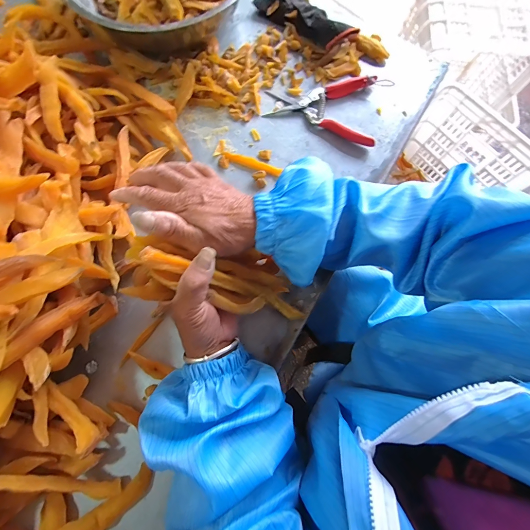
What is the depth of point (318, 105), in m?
0.451
